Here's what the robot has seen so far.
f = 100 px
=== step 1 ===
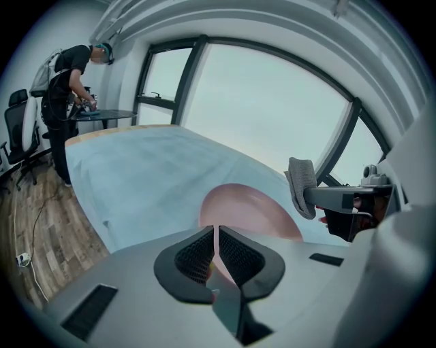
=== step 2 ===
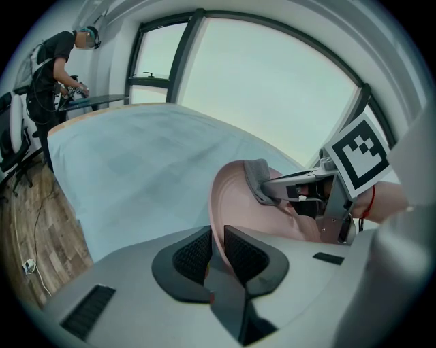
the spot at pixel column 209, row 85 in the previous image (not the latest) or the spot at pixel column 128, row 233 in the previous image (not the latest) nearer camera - the spot at pixel column 128, row 233 in the previous image (not the latest)
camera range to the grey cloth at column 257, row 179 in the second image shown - 20.2cm
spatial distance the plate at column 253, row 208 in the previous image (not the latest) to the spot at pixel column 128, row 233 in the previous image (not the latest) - 27.5cm
